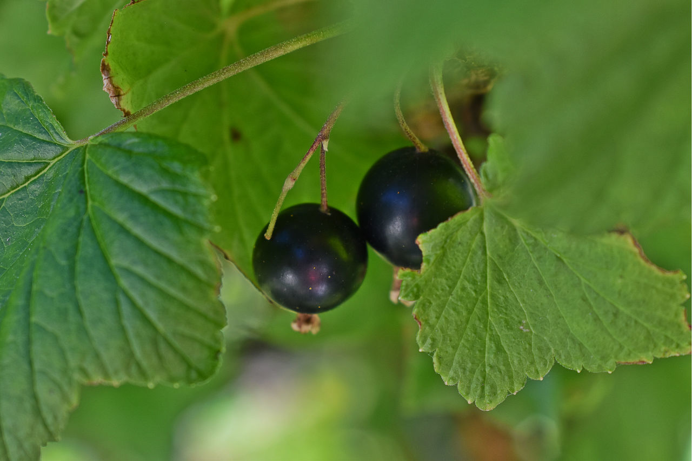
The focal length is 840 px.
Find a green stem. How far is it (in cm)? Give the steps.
Location: (226, 73)
Edge pixels: (77, 142), (346, 21)
Apparent span = √((346 - 77)² + (142 - 21)²) = 295 px
Actual span ≈ 2.8 cm
Distance = focal length · actual span / apparent span = 840 · 2.8 / 295 = 8.0 cm
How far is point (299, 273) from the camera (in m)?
0.078
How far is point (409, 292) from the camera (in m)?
0.079
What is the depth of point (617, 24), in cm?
5.5
